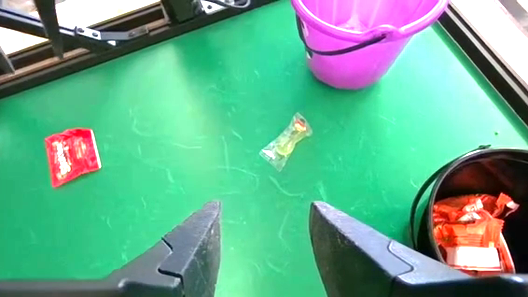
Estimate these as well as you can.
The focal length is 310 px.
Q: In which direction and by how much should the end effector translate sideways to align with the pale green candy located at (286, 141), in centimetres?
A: 4.5 to the right
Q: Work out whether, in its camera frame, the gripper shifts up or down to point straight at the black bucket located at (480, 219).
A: down
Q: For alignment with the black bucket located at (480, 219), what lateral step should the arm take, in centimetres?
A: 20.9 to the right
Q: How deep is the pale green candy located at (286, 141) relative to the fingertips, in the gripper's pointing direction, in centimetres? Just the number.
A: 29.9
